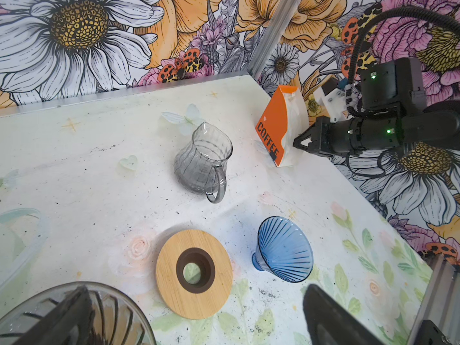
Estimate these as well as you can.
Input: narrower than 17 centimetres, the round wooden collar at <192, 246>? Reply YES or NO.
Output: YES
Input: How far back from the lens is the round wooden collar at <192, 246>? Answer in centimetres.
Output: 34.7 centimetres
